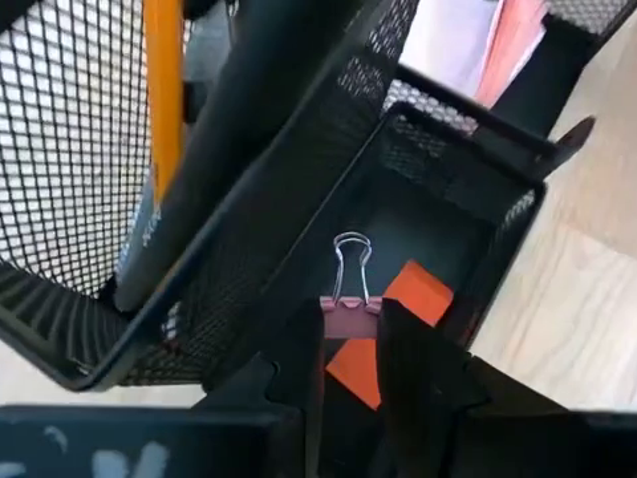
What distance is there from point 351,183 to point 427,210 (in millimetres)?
31

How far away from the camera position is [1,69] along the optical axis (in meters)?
0.072

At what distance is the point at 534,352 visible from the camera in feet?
0.511

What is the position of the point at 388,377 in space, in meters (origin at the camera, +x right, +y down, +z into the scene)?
(0.014, 0.027, 0.085)

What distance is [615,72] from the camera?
19.9 centimetres

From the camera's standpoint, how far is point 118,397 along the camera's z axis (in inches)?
5.48

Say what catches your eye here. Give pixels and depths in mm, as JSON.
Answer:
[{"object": "dark pen", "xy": [252, 120], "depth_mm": 64}, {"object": "small pink binder clip", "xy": [348, 308], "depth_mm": 105}, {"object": "orange pencil", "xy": [162, 92], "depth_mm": 94}]

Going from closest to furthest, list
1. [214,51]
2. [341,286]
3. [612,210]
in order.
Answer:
1. [214,51]
2. [341,286]
3. [612,210]

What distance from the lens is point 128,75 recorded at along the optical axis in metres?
0.094

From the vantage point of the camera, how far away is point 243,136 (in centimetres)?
6.5

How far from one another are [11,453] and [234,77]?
0.050m

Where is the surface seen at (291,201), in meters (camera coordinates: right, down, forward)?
(-0.007, -0.009, 0.105)

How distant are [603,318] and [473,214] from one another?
61mm

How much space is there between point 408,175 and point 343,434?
0.312 ft

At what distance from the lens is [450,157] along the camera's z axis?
0.145m

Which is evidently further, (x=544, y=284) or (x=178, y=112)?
(x=544, y=284)

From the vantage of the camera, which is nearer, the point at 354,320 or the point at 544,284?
the point at 354,320

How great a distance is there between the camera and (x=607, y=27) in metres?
0.182
